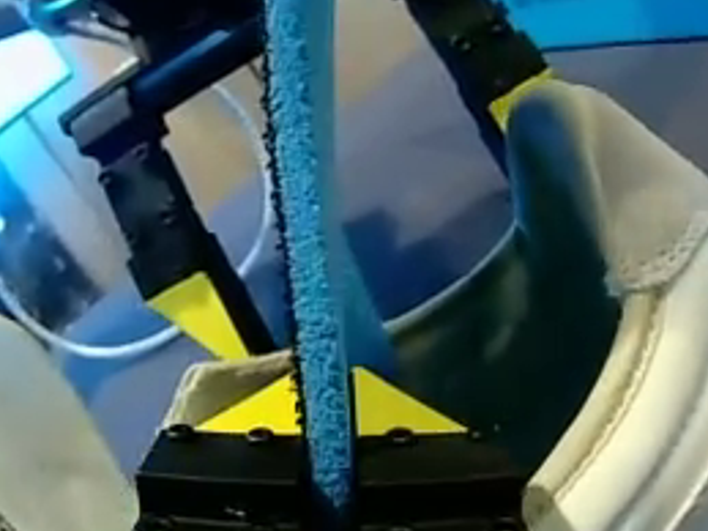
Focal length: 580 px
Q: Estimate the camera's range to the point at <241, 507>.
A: 3.1 inches
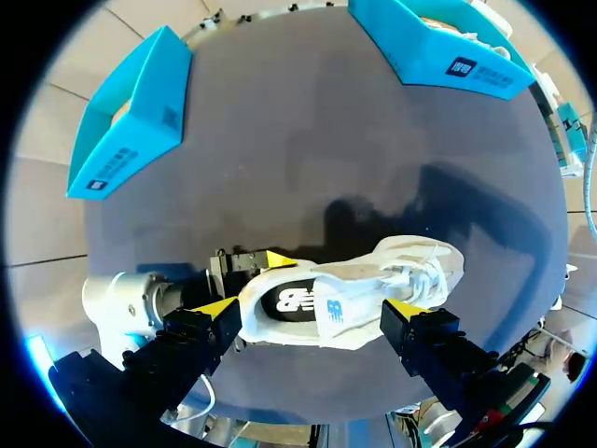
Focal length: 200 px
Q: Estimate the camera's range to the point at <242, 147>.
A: 10.6 inches
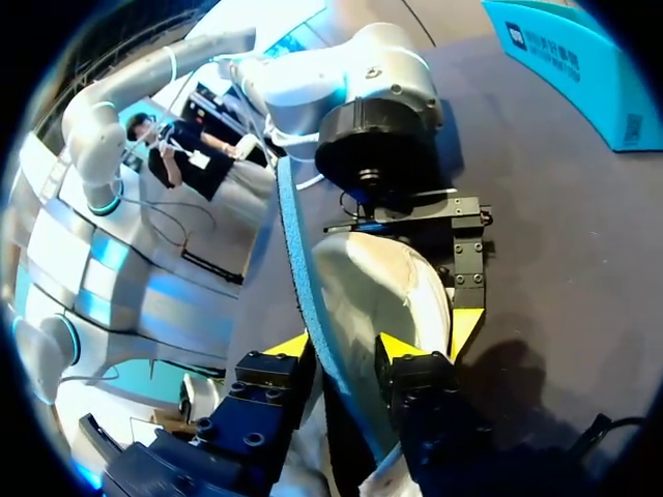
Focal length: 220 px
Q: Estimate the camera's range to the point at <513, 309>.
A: 5.1 inches
